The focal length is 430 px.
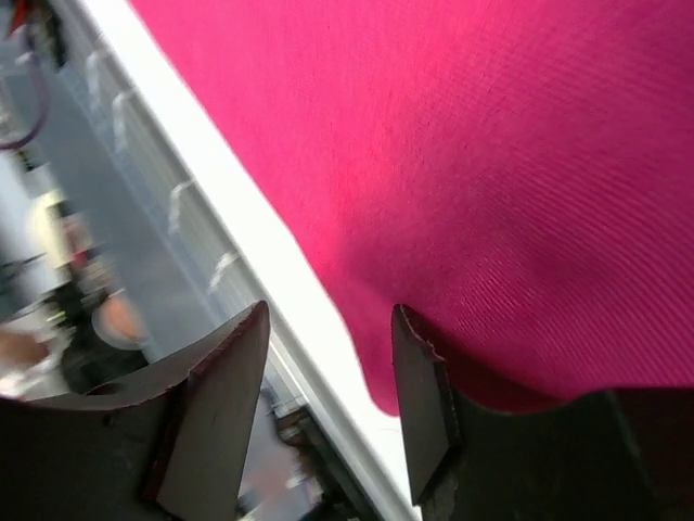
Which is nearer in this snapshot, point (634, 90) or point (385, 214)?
point (634, 90)

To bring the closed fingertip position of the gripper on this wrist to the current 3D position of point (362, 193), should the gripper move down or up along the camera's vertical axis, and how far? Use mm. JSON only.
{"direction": "up", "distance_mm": 42}

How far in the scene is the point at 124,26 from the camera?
282mm

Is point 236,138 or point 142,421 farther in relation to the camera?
point 236,138

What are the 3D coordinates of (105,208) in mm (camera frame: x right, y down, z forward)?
(-327, -79, 570)

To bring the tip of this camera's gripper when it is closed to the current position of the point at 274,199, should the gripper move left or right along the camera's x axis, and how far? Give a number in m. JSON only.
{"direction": "left", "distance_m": 0.027}

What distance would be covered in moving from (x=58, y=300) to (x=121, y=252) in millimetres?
565

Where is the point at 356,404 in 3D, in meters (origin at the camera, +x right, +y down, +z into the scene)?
(0.005, 0.085, 0.262)

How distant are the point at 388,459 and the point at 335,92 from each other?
0.707 feet

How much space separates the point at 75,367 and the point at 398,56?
109.5cm

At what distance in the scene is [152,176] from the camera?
0.371 meters

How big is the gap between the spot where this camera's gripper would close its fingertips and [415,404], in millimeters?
48

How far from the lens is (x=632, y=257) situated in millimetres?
91

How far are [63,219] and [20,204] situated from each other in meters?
1.717

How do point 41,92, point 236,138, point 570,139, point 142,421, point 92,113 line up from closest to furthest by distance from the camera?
point 142,421 < point 570,139 < point 236,138 < point 92,113 < point 41,92

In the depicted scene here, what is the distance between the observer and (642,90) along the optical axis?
7.9cm

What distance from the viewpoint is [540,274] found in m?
0.109

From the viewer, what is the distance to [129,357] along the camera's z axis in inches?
37.13

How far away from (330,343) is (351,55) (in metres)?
0.167

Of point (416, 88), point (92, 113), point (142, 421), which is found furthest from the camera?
point (92, 113)

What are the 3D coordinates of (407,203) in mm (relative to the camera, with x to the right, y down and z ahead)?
(19, -20, 134)

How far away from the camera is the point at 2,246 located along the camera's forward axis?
6.900 feet

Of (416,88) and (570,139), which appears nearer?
(570,139)

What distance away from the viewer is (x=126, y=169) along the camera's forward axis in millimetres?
419

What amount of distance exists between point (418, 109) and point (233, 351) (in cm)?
8.2

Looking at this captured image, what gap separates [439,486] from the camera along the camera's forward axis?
0.281ft

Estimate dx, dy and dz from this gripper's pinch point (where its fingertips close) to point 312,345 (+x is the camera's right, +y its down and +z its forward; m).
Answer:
(-0.016, 0.034, 0.123)
